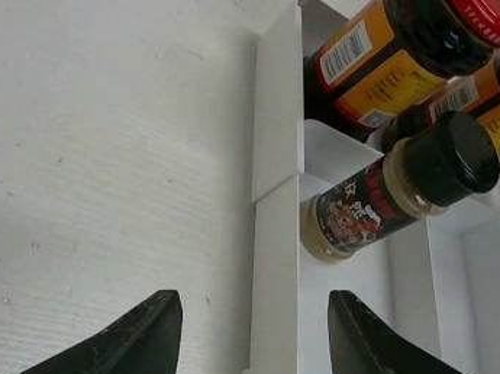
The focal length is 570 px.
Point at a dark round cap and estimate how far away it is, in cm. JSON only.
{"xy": [450, 160], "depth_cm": 24.0}
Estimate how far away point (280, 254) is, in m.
0.27
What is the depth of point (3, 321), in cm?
21.4
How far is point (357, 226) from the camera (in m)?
0.29
